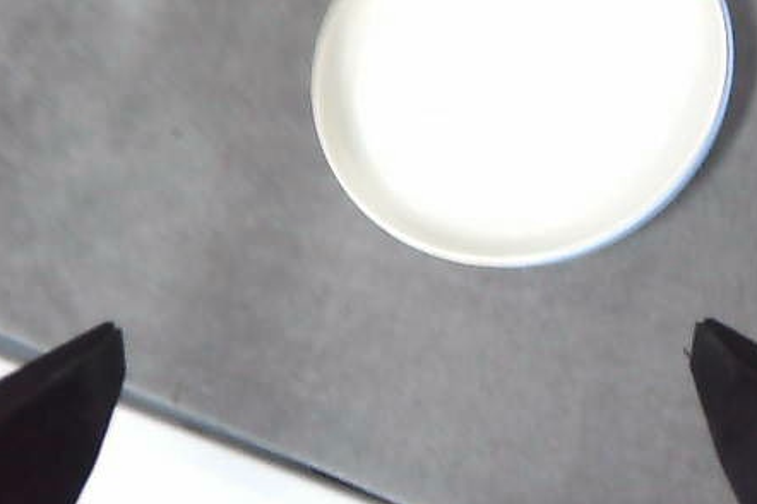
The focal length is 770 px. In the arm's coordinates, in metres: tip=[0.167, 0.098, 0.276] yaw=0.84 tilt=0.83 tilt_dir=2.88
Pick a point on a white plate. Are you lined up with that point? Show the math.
White plate: pixel (524, 50)
Where the gripper would land if lowered vertically: (661, 407)
Gap right in the picture ~ -0.047 m
Gap up in the picture ~ 0.177 m
Picture right, in the arm's axes = (cos(yaw), sin(yaw)) = (cos(0.84), sin(0.84)) = (0.667, 0.745)
Picture up, in the arm's axes = (-sin(yaw), cos(yaw)) = (-0.745, 0.667)
Move = gap right * picture right + gap up * picture up = -0.047 * (0.667, 0.745) + 0.177 * (-0.745, 0.667) = (-0.163, 0.083) m
Target = tip + move = (0.167, 0.098) + (-0.163, 0.083) = (0.004, 0.181) m
Length of the move = sqrt((-0.163)**2 + 0.083**2) = 0.183 m
Lined up (within 0.02 m)? 0.183 >= 0.02, so no
